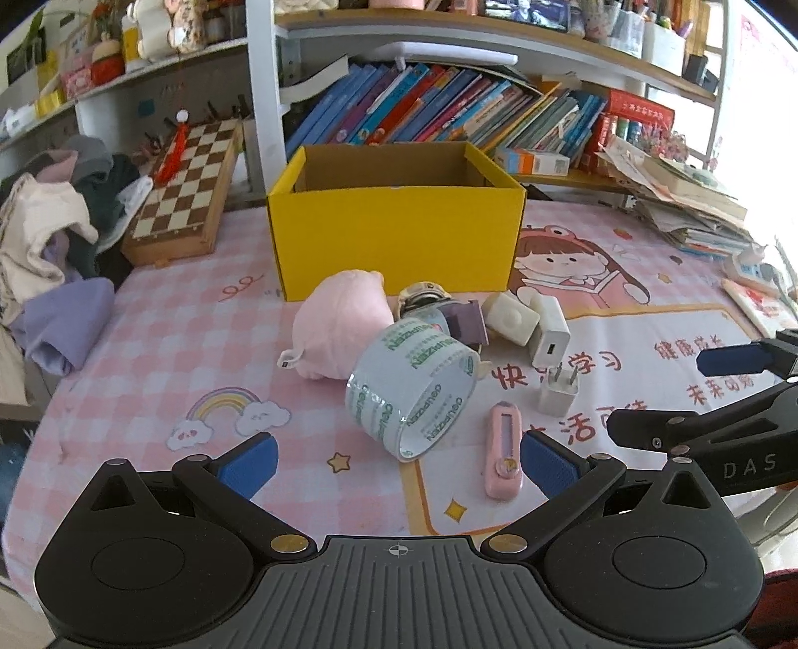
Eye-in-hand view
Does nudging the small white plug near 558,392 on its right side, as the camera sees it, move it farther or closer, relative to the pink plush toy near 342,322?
closer
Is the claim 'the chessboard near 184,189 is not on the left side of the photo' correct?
no
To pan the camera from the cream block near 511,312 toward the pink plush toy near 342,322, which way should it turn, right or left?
left
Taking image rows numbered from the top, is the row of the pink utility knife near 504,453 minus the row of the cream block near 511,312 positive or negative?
positive
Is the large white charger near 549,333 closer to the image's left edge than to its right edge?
no
